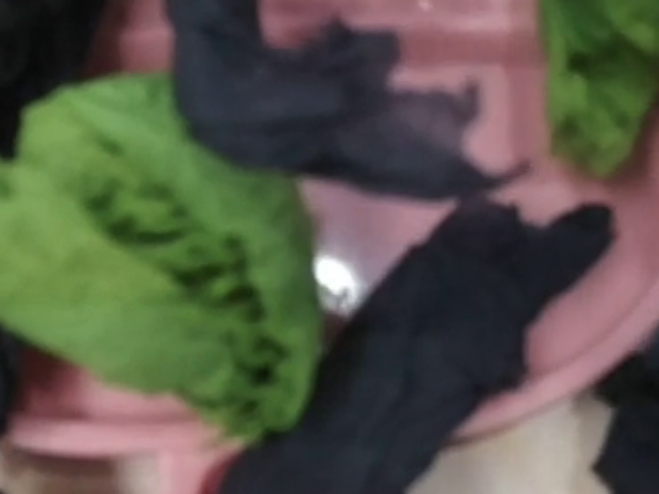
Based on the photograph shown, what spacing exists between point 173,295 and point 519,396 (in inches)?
1.68

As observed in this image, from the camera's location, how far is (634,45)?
10.2cm

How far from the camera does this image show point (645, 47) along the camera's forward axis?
3.93 inches

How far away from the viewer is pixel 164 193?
86 mm

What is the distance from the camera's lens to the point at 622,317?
10.5 centimetres

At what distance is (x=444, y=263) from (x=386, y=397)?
0.016m

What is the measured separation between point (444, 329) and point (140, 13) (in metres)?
0.051

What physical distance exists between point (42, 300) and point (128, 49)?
0.036m

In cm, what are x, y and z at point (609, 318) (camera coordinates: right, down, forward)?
(3.3, 0.8, 10.6)

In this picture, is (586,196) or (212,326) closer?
(212,326)

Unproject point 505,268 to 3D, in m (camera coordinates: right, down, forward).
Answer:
(0.020, 0.002, 0.101)

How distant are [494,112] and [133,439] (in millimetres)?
59

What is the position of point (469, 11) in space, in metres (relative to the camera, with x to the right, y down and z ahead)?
(0.018, -0.029, 0.111)

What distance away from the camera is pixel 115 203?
0.085 metres

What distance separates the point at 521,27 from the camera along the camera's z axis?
0.111m

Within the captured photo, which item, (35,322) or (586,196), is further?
(586,196)

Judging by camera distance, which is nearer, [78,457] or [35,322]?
[35,322]

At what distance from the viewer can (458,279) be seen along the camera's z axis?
10.0cm

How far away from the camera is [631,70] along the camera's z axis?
10.5cm

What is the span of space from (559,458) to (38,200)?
0.222 ft

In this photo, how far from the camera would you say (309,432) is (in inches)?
3.73
